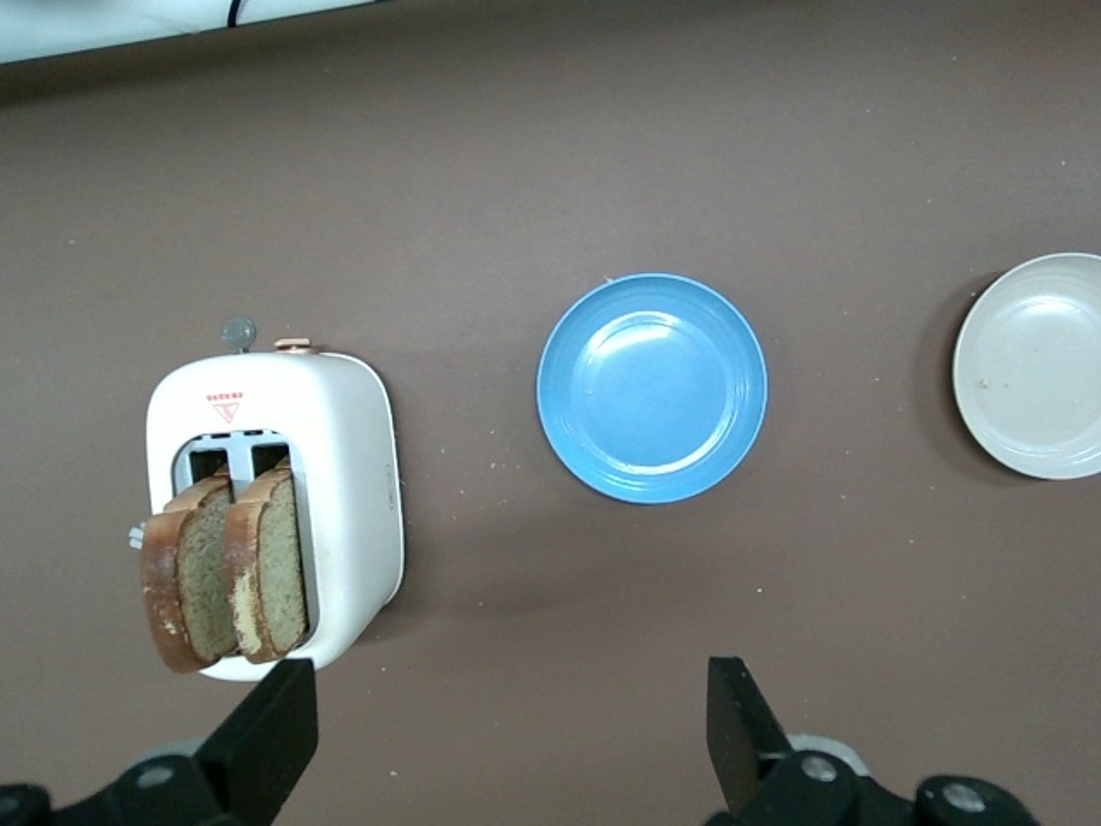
in the image, relative to the white toaster @ 344,465, is the beige plate @ 1038,365 left or right?
A. left
B. right
=> B
Going by the image alone, is the beige plate @ 1038,365 on the right or the left of the blue plate @ 651,388?
A. left
B. right
=> B
Is the blue plate @ 651,388 too wide for the robot's fingers, which open to 40 centimetres?
A. Yes
B. No
=> B
